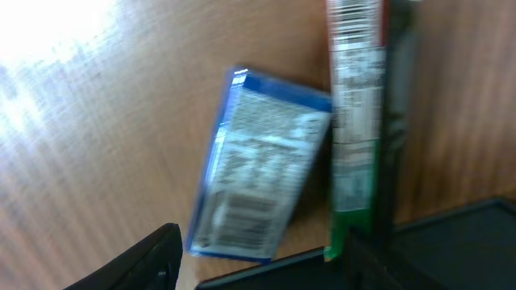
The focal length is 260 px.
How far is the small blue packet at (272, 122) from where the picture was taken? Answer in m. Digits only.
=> 0.089
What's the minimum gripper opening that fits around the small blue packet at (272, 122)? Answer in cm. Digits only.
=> 3.8
